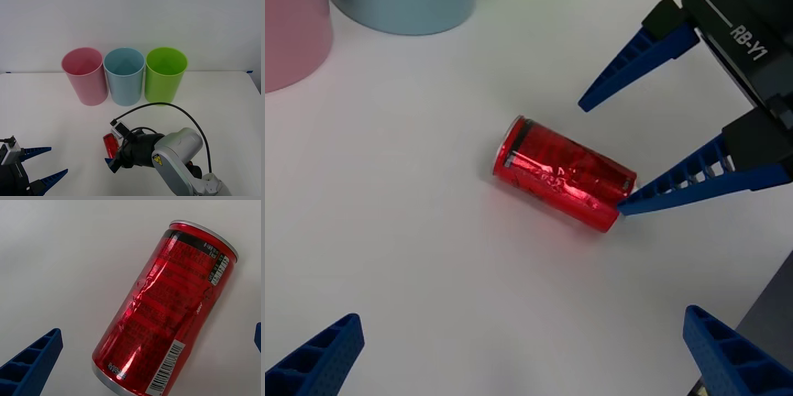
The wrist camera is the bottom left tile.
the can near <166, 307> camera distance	0.147 meters
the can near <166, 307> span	0.106 meters
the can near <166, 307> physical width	0.048 meters
